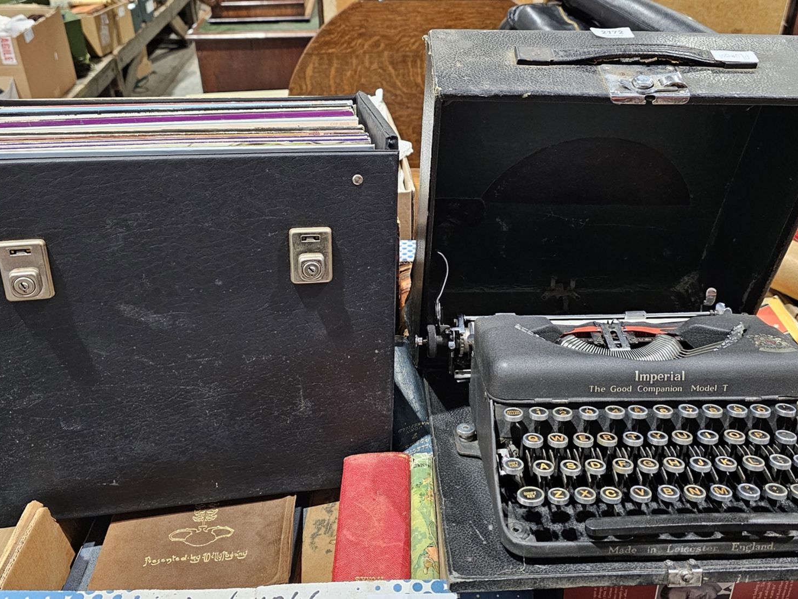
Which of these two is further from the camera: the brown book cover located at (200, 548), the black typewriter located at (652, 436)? The brown book cover
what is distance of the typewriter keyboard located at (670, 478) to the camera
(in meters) 0.667 meters
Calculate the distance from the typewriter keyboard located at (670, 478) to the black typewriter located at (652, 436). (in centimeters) 3.3 centimeters
